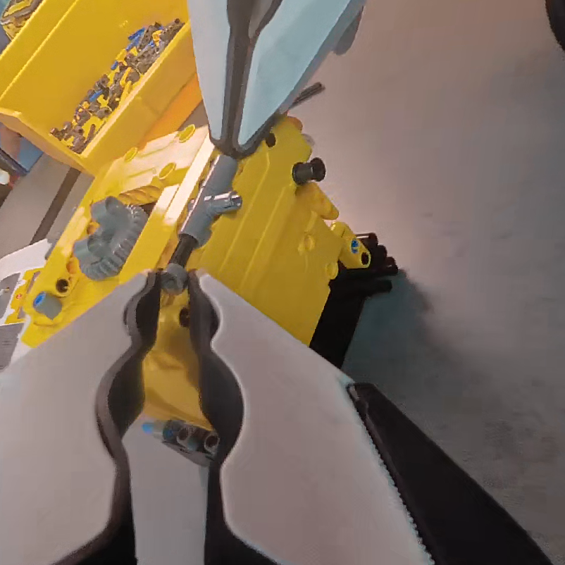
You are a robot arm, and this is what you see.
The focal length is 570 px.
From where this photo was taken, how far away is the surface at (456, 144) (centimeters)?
27.7 cm.
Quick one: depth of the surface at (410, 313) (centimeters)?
23.4 cm.
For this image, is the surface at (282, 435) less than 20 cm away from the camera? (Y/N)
Y.
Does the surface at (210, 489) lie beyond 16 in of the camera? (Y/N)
N.
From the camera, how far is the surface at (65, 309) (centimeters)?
18.2 cm.
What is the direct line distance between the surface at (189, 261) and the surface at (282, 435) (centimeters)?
7.8 cm.
